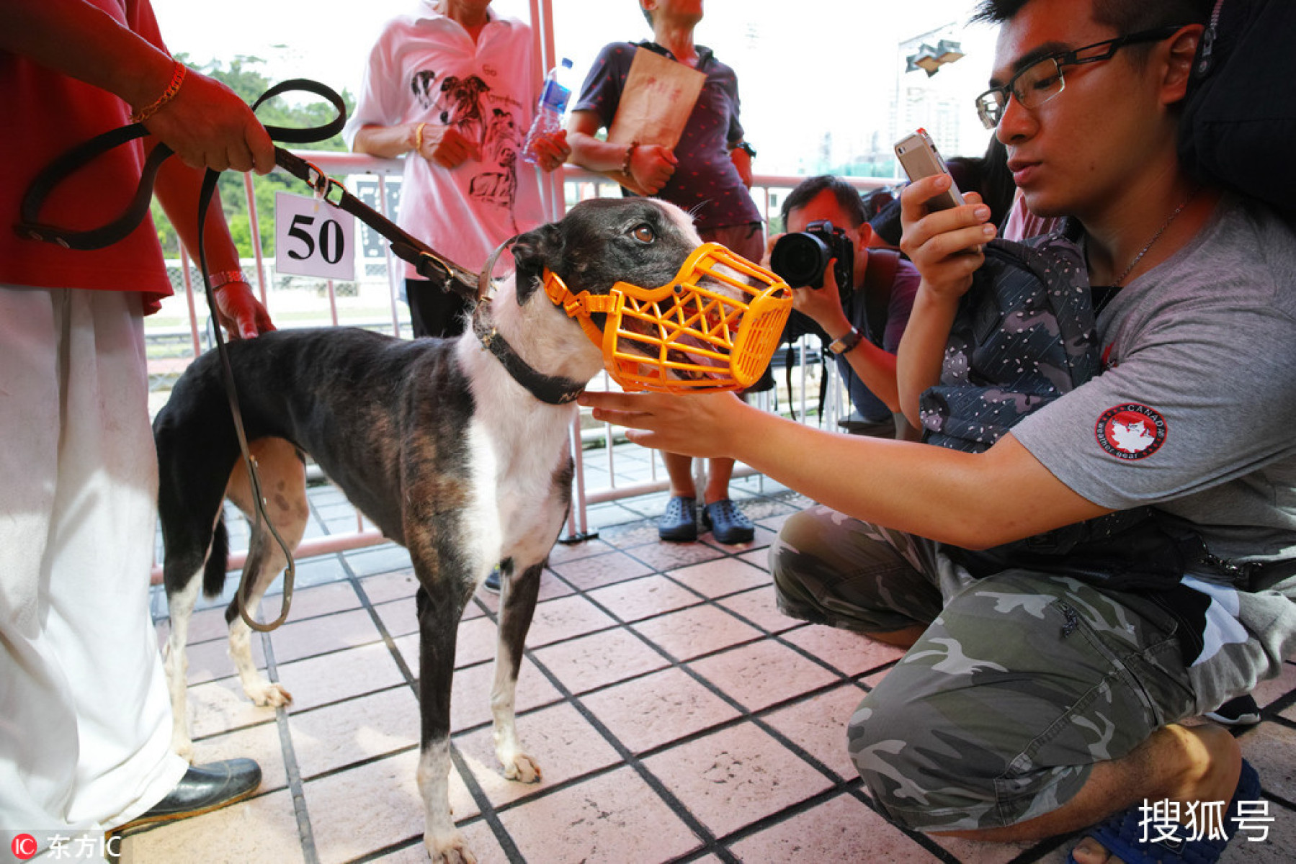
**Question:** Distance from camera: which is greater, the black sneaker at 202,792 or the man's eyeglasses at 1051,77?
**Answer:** The black sneaker.

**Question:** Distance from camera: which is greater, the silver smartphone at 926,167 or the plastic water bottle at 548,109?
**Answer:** The plastic water bottle.

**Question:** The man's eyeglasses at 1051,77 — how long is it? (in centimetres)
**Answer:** 18.9 centimetres.

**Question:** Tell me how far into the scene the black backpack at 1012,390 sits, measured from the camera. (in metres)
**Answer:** 0.790 metres.

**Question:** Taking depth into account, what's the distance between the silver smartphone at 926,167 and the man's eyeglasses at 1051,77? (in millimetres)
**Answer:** 122 millimetres.

